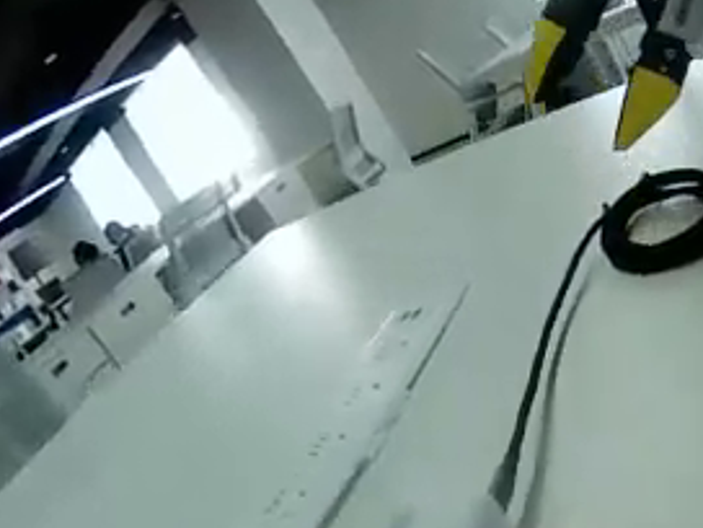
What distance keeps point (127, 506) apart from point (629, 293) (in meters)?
0.36

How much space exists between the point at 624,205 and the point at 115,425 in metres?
0.54

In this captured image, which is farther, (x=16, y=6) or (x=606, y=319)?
(x=16, y=6)

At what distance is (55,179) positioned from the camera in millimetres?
5755

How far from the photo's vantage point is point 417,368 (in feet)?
1.02

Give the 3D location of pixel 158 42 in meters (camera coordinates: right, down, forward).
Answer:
(-1.951, -2.292, 5.030)

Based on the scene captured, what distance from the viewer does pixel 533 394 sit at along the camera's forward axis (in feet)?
0.77

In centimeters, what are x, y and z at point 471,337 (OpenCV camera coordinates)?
(7.1, 4.3, 31.4)

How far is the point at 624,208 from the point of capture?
12.24 inches

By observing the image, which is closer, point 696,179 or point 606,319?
point 606,319

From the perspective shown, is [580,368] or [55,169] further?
[55,169]

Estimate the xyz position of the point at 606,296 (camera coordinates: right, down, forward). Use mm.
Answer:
(137, 15, 270)

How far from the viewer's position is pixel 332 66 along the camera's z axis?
424.1cm

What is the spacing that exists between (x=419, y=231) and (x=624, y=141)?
309 mm

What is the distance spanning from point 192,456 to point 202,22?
4557 millimetres

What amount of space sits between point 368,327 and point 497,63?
6.866ft

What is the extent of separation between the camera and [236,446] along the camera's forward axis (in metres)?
0.35

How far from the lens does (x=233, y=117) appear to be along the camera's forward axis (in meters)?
5.00

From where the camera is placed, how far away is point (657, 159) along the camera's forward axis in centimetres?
38.3

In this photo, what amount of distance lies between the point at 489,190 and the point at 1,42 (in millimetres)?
4075

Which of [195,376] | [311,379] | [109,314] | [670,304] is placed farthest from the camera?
[109,314]

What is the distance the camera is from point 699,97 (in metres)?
0.45

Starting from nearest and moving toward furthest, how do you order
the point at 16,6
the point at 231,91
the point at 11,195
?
the point at 16,6 < the point at 231,91 < the point at 11,195
